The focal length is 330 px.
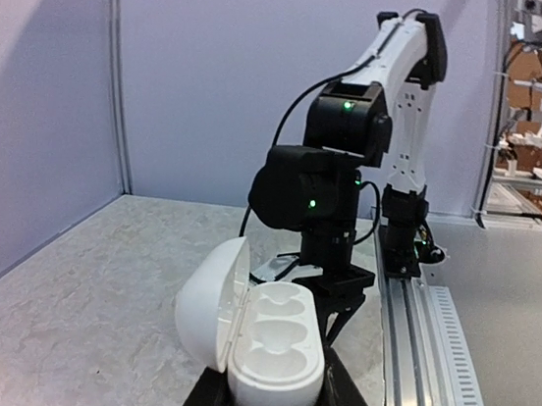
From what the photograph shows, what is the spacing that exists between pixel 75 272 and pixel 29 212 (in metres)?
0.22

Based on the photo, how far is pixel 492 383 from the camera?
0.33 meters

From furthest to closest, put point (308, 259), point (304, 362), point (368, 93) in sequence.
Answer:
point (308, 259), point (368, 93), point (304, 362)

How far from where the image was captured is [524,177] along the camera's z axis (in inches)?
41.22

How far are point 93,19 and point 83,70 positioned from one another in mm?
151

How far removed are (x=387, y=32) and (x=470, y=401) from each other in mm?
493

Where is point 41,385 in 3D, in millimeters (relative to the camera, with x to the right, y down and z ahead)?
(-296, 240, 318)

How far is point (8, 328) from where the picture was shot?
0.40m

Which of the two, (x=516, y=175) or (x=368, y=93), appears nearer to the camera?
(x=368, y=93)

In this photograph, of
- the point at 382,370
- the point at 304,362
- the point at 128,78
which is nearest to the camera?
the point at 304,362

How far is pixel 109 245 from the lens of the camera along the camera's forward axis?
0.66m

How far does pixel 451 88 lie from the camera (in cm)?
68.9

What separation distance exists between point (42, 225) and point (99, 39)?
523 millimetres

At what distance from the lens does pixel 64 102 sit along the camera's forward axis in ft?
2.28

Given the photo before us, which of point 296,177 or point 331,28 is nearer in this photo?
point 296,177

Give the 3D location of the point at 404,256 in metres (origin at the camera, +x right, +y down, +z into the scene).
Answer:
(0.256, 0.105, 0.606)

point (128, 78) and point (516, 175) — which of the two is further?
point (516, 175)

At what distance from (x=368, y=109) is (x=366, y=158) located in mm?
48

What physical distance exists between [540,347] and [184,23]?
1.03 metres

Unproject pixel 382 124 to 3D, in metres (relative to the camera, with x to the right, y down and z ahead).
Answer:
(0.109, -0.076, 0.307)

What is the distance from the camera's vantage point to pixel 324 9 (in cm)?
68.8

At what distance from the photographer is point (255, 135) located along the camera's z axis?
84.6 centimetres

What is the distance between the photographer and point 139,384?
35.2 cm
